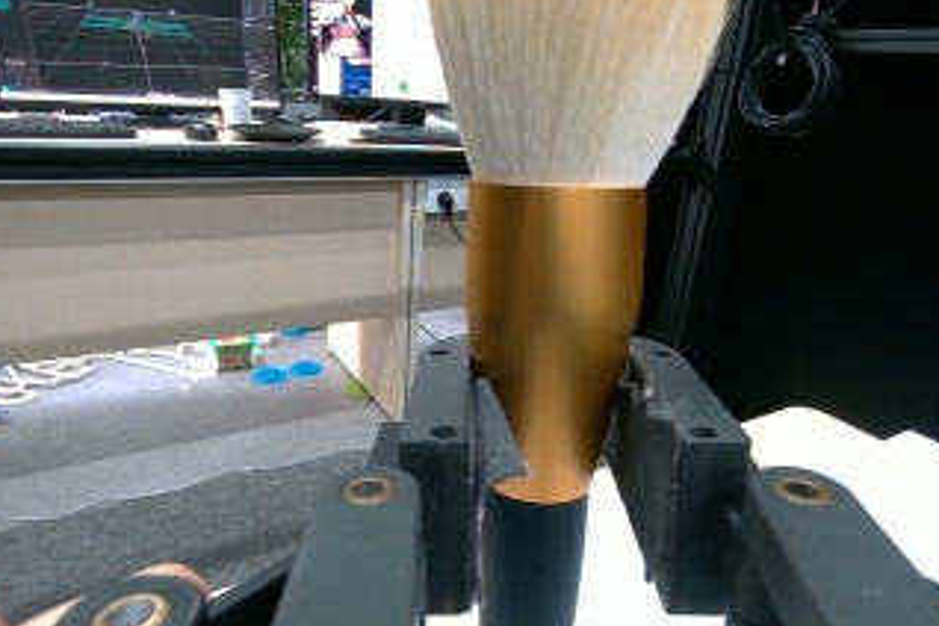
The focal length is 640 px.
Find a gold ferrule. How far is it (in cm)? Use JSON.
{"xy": [556, 237], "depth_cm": 9.0}
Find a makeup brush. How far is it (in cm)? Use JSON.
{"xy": [574, 66], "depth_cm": 8.1}
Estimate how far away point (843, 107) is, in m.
1.073
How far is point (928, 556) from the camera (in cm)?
39.8
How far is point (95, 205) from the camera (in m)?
1.247
